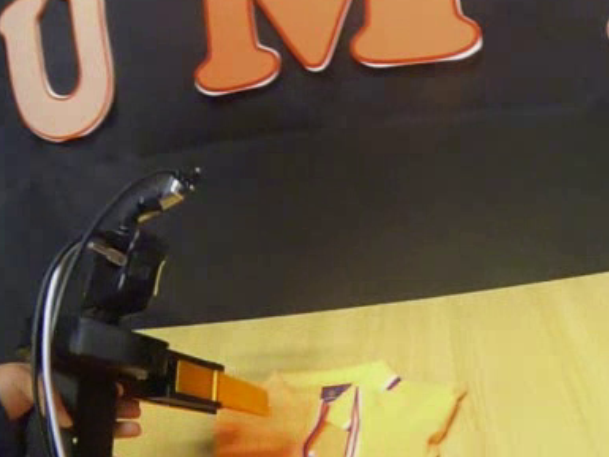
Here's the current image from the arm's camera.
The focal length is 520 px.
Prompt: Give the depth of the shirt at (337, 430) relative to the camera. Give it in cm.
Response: 45.9 cm.

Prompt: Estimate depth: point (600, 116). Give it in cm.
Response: 52.5 cm.

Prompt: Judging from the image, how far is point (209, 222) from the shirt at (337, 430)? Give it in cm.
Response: 37.2 cm.

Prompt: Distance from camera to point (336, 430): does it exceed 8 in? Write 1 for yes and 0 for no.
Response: 1

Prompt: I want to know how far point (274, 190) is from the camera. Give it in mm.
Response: 667 mm.

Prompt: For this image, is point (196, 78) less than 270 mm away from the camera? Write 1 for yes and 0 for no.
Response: 0

